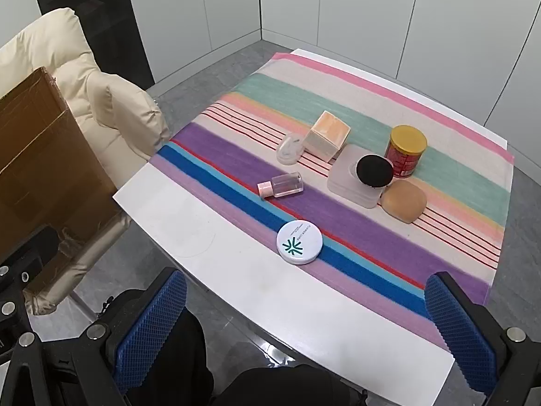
Input: Given the striped cloth at pixel x=442, y=184, is the peach cube box at pixel x=327, y=138 left or right of it in the image?
Output: left
Input: which direction does the pink cap at pixel x=265, y=189 need to be dragged to reach the gold lid, right or left?
Output: right
Input: Which direction on screen, down or up, brings the round white compact to the black puff?
Output: up
Input: Relative to the pink cap at pixel x=265, y=189, tell me if the tan sponge is right or left in the image.
Output: right
Input: For a robot that picked up the tan sponge, which way would it carry it to reach the round white compact, left or right in the frame?
Output: left
Input: Relative to the black puff, is the pink cap at pixel x=265, y=189 on the left or the right in the image?
Output: left
Input: To end up at the pink cap at pixel x=265, y=189, should the translucent case at pixel x=349, y=180 be nudged left or right?
Output: left
Input: With the gripper fingers opening to 0.1 m, is the translucent case at pixel x=349, y=180 narrow enough to fit between them? Write 1 for yes and 0 for no.
Output: 1
